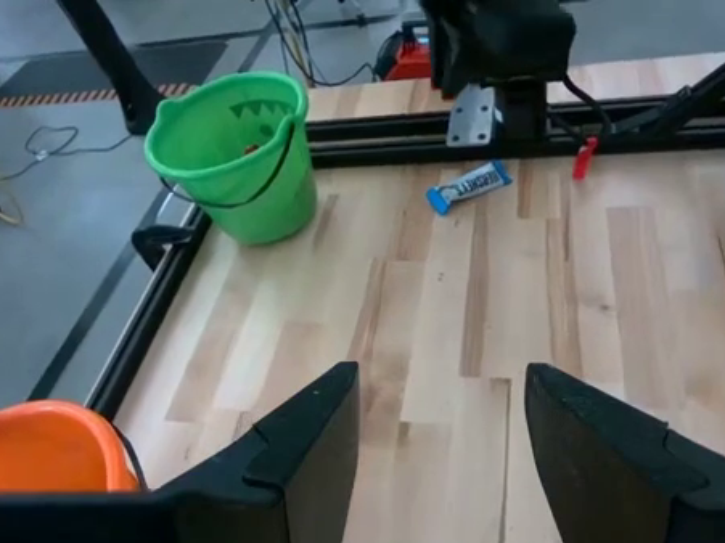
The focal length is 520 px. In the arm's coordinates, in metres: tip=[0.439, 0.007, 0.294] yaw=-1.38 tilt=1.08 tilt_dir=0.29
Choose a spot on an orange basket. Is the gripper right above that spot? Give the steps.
Orange basket: pixel (40, 447)
Spot straight below the gripper: below the picture
Gap right in the picture ≈ -0.298 m
Gap up in the picture ≈ 0.096 m
Picture right, in the arm's axes = (cos(yaw), sin(yaw)) = (cos(-1.38), sin(-1.38)) = (0.190, -0.982)
Picture up, in the arm's axes = (-sin(yaw), cos(yaw)) = (0.982, 0.190)
Move = gap right * picture right + gap up * picture up = -0.298 * (0.190, -0.982) + 0.096 * (0.982, 0.190) = (0.038, 0.311) m
Goal = tip + move = (0.439, 0.007) + (0.038, 0.311) = (0.477, 0.318) m
Length of the move = sqrt(0.038^2 + 0.311^2) = 0.313 m
Lined up (within 0.02 m)? 0.313 >= 0.02, so no
